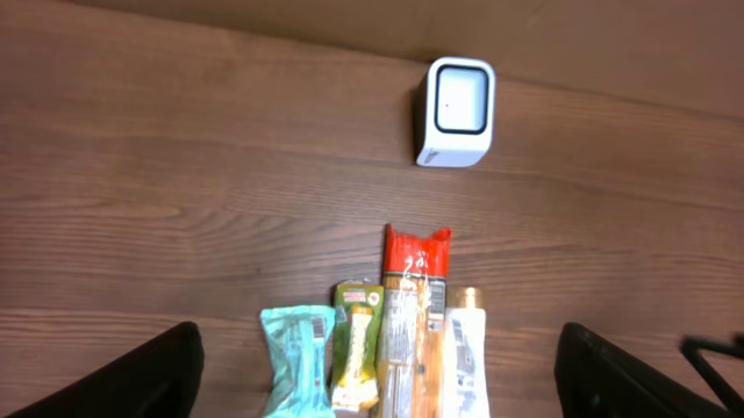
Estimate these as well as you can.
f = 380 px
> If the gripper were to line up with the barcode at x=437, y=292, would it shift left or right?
right
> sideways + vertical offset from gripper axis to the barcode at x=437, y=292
0.077 metres to the right and 0.217 metres down
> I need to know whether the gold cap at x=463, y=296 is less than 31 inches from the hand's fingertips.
yes
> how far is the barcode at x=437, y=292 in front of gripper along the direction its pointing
~0.295 metres
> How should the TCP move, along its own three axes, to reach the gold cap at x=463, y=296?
0.106 metres to the right, 0.218 metres down and 0.288 metres forward
